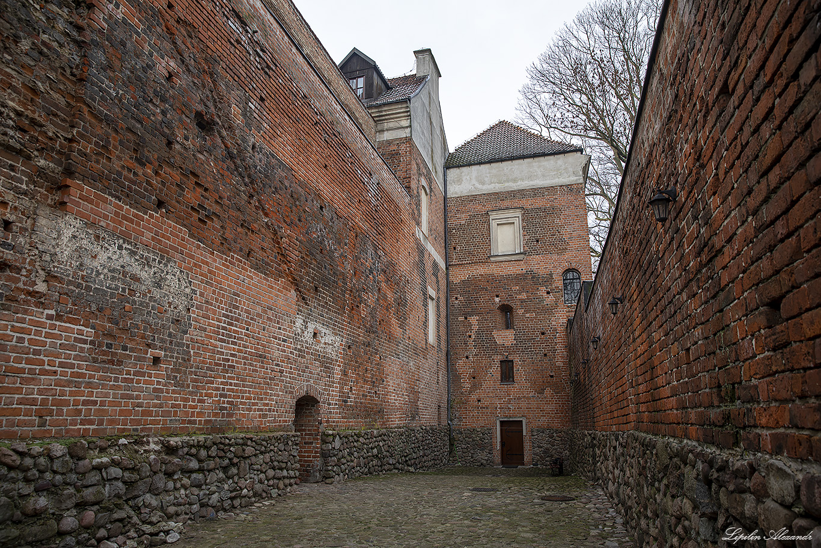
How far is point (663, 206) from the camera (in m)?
3.664
